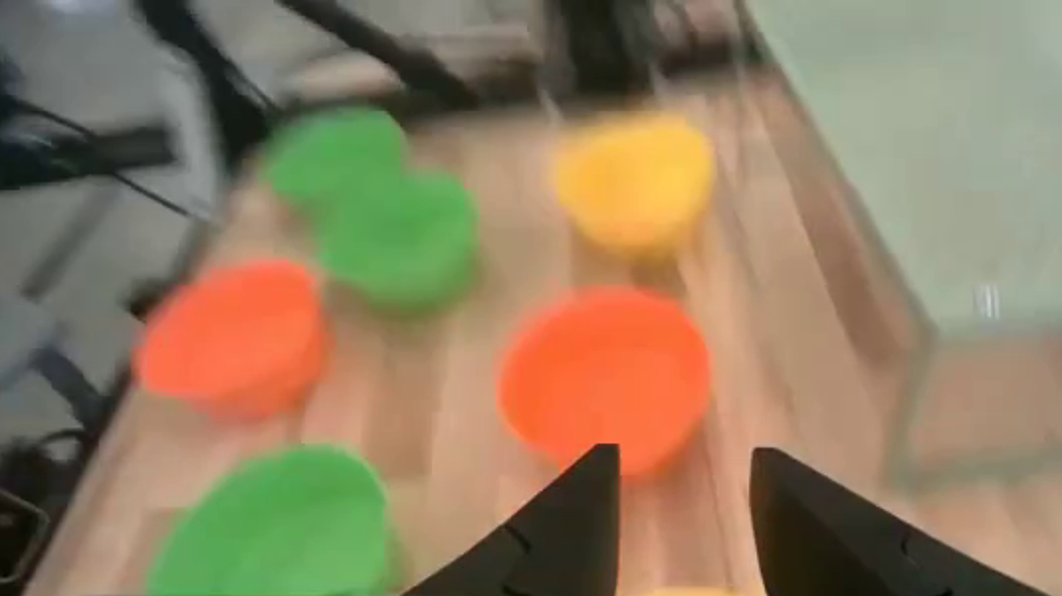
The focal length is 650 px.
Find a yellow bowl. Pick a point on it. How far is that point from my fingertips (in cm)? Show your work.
Where the fingertips would meet: pixel (687, 473), depth ≈ 10.9 cm
Yellow bowl: pixel (633, 161), depth ≈ 51.6 cm
Ahead = object depth − fingertip depth = 51.6 − 10.9 = 40.7 cm
Right of the fingertips ≈ -0.4 cm
Down from the fingertips ≈ -18.1 cm
Total distance = √(ahead² + right² + down²) = √(40.7² + (-0.4)² + (-18.1)²) = 44.5 cm
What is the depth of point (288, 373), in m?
0.411
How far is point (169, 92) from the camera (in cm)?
60.0
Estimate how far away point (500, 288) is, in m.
0.477
